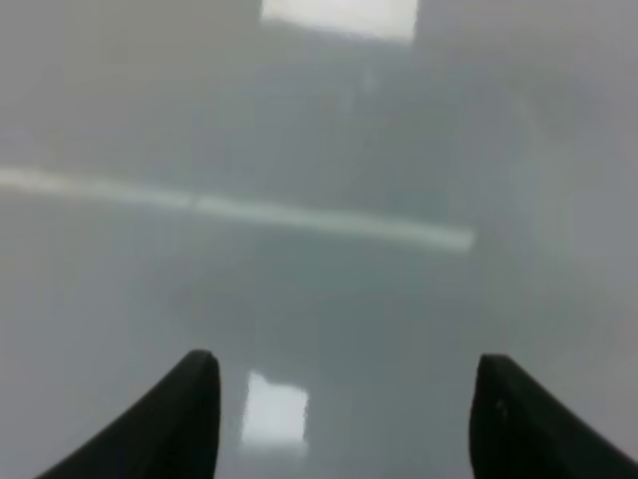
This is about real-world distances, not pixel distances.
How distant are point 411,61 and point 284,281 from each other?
103 mm

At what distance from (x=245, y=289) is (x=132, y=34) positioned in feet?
0.367

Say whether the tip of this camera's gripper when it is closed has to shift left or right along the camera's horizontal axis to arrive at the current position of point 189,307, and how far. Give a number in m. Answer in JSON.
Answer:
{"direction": "left", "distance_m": 0.058}

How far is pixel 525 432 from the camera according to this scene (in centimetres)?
9.3

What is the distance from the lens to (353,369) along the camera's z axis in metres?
0.246

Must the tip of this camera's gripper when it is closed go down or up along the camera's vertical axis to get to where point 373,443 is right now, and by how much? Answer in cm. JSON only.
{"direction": "down", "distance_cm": 5.1}

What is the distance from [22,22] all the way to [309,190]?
0.434 ft

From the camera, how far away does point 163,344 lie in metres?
0.246

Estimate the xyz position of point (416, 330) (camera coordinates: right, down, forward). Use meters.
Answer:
(0.037, 0.036, 0.247)

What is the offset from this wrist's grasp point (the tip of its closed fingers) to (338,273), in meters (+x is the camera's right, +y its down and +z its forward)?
(0.002, -0.018, 0.123)

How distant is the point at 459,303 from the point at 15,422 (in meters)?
0.186

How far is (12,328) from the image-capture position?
0.244m

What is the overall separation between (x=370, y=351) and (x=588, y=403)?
90 mm

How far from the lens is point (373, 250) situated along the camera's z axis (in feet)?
0.807

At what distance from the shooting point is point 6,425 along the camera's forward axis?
0.806ft

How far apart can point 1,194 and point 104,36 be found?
7.5 cm

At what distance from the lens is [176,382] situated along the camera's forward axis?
4.11 inches

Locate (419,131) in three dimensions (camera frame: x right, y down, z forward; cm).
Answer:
(3.9, -4.6, 24.7)

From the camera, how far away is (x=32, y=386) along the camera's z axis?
0.805 ft

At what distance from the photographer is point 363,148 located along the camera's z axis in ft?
0.809

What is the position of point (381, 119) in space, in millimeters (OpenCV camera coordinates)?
(23, -50, 247)

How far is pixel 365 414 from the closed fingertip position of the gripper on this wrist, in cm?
12.9
